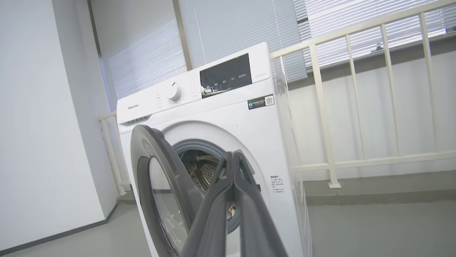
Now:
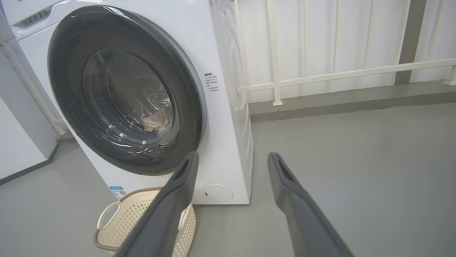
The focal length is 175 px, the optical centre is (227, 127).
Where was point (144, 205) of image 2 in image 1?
out of view
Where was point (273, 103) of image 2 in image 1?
[330, 185]
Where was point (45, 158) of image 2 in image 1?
[104, 218]
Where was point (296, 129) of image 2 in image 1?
[361, 220]
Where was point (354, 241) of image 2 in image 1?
out of view
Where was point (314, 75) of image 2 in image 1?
[374, 157]
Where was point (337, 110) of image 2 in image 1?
[411, 198]
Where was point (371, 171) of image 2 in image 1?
out of view
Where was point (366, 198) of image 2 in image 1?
out of view
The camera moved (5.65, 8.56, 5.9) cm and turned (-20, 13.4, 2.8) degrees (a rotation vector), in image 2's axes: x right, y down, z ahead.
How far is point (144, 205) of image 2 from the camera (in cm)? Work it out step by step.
Same point in image 1: out of view, so can't triangulate
Depth ≈ 63.8 cm
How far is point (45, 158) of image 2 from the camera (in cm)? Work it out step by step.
Same point in image 1: (104, 218)
Lens distortion: too large to triangulate
Depth ≈ 124.5 cm
